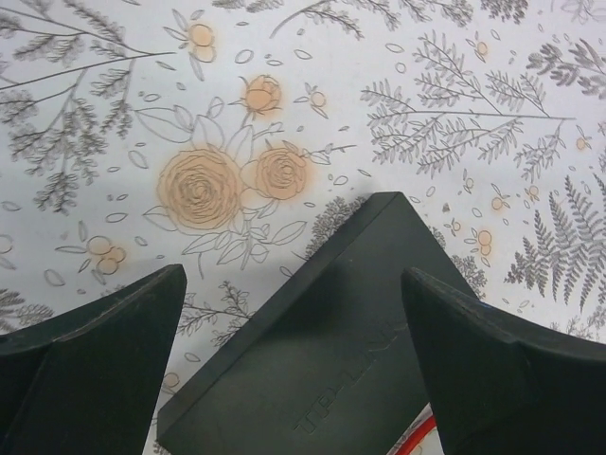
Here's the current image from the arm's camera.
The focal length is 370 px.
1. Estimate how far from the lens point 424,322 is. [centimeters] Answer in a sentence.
Point 424,322 is at a depth of 12.3 cm.
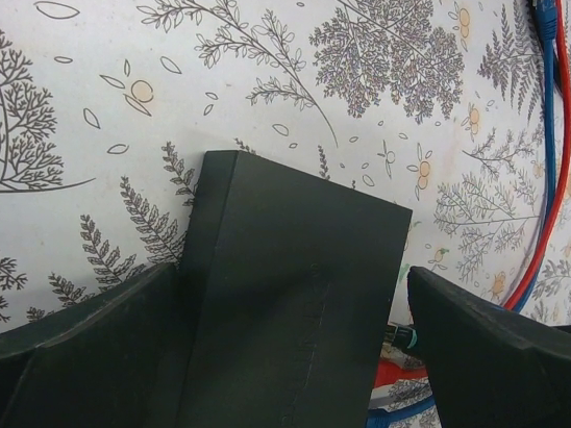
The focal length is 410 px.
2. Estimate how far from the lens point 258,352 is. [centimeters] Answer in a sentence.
Point 258,352 is at a depth of 14.8 cm.
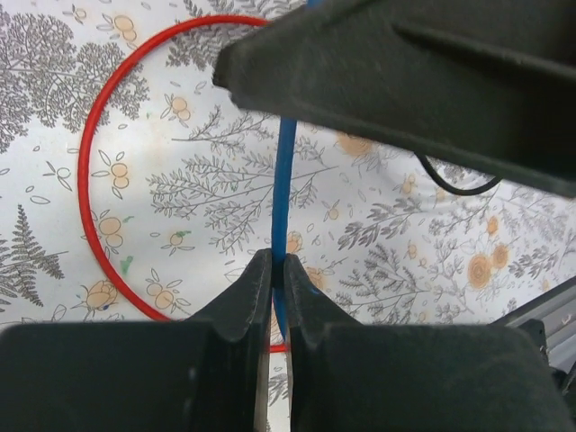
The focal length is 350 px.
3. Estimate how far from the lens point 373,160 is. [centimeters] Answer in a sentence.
Point 373,160 is at a depth of 32.2 cm.
